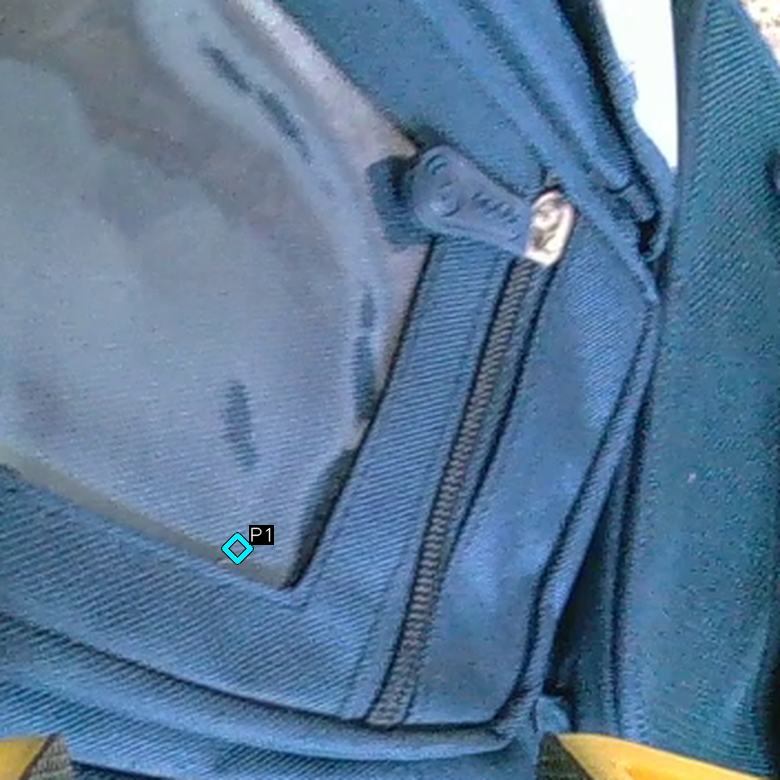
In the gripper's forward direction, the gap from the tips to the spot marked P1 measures 4.6 cm.
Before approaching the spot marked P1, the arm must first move 1.0 cm to the left and 0.0 cm up.
